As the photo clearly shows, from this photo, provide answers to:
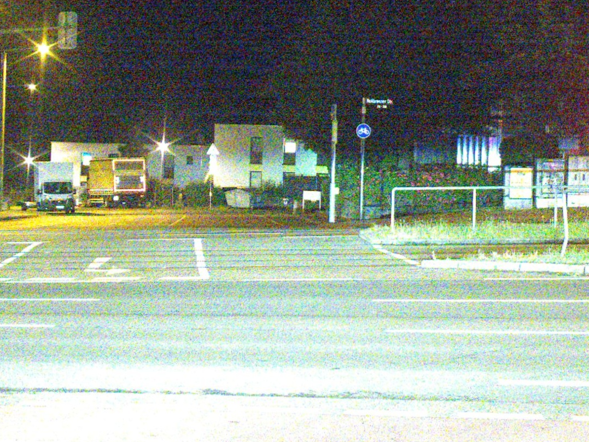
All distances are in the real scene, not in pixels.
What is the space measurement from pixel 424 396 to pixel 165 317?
594 centimetres

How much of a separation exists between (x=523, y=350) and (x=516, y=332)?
5.13ft

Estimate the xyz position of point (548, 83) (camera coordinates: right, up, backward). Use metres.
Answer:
(7.07, 3.79, -52.18)

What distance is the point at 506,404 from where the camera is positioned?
40.9 ft

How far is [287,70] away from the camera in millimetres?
79642

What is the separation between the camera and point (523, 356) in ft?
50.6

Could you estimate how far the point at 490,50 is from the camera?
2306 inches

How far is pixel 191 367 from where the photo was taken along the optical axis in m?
14.1

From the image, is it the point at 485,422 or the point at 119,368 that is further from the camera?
the point at 119,368

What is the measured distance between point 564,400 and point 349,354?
2.92 meters

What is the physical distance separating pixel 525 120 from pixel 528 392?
166 feet

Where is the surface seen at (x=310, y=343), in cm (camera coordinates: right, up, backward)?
(14, -104, -1608)

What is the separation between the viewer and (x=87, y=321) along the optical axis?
17.9 meters

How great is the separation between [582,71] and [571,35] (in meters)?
2.29

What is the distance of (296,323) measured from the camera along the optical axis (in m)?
17.8

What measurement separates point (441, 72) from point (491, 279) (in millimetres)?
34603

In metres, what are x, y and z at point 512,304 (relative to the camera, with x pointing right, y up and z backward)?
(2.33, -0.88, -20.06)

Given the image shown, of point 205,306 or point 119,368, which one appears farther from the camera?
point 205,306

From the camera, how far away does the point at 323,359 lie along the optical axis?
14.9 metres

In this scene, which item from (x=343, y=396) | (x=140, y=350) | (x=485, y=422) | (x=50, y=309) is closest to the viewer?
(x=485, y=422)

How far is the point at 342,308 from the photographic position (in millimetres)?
19520

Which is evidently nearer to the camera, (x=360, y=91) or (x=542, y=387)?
(x=542, y=387)

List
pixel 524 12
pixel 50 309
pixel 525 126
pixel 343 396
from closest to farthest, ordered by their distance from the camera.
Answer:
pixel 343 396 < pixel 50 309 < pixel 524 12 < pixel 525 126
